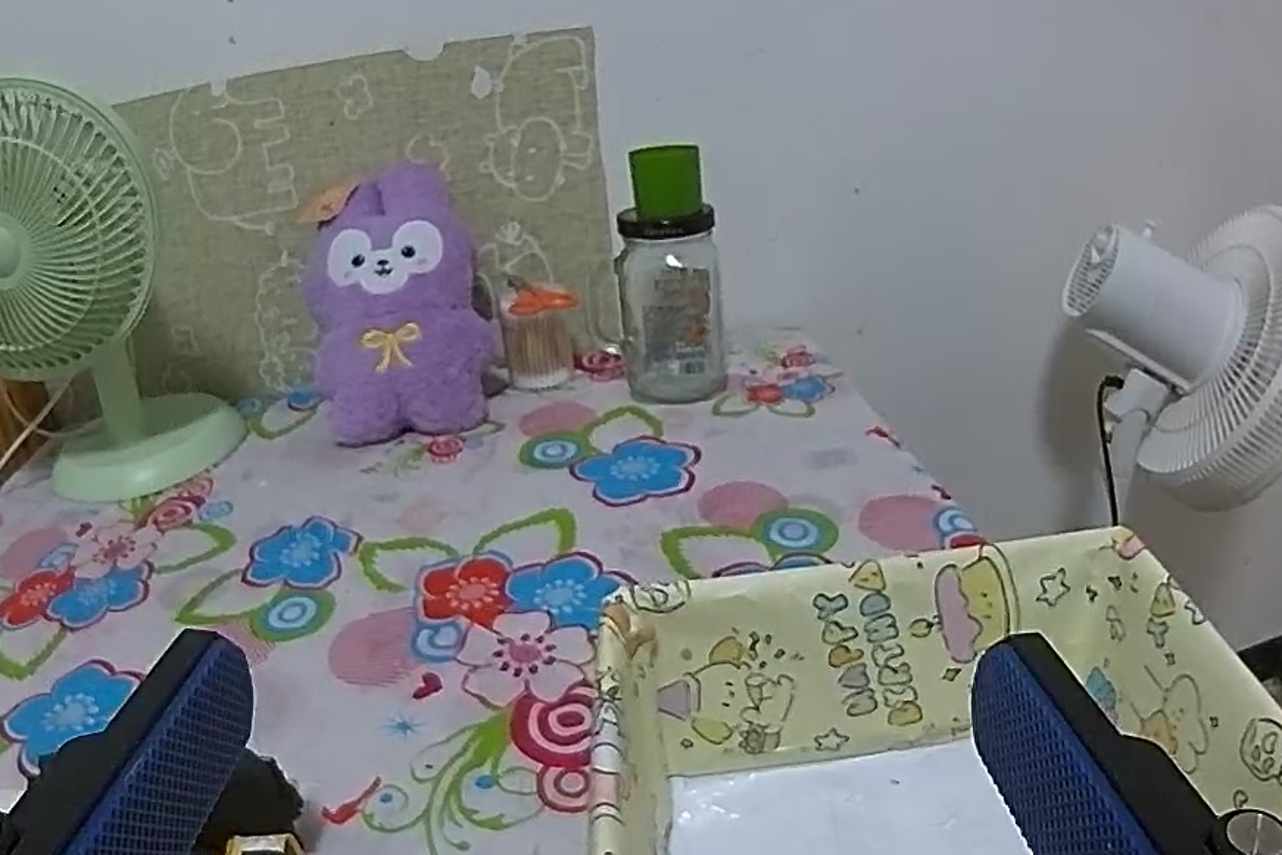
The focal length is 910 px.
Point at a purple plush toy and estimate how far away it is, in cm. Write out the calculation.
Location: (392, 271)
Endpoints: (312, 314), (471, 292)
Size in pixels = sqrt((471 - 312)^2 + (314 - 292)^2) = 161 px
Physical size ≈ 12.4 cm
Depth = focal length * physical size / size in pixels = 910 * 12.4 / 161 = 70.1 cm
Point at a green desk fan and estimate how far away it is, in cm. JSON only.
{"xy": [15, 218], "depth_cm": 48.7}
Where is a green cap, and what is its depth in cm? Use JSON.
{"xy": [670, 190], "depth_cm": 62.9}
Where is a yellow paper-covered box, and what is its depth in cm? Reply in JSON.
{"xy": [808, 662], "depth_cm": 29.9}
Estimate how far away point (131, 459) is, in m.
0.630
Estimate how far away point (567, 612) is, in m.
0.449
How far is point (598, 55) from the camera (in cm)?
71.8
